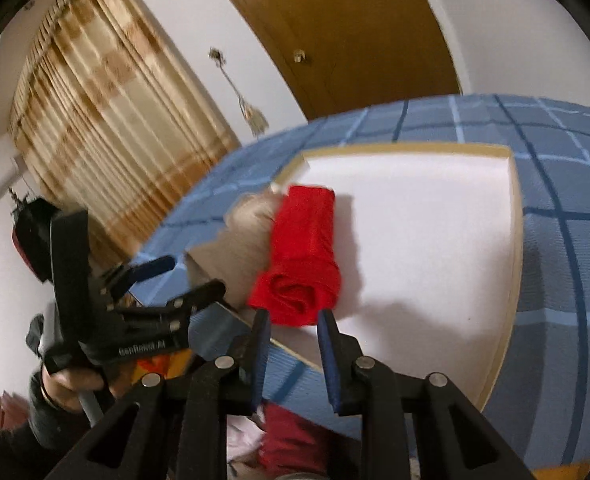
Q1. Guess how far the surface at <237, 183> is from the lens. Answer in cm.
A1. It's roughly 46.3 cm from the lens.

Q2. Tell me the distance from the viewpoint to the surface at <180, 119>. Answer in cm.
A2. Roughly 116.6 cm from the viewpoint.

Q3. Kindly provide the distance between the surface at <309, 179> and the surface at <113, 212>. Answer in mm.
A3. Straight line: 2223 mm.

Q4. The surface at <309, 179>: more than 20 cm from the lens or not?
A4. Yes

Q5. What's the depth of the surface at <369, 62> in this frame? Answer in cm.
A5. Roughly 95.7 cm from the viewpoint.

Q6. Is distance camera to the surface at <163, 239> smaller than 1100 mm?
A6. Yes

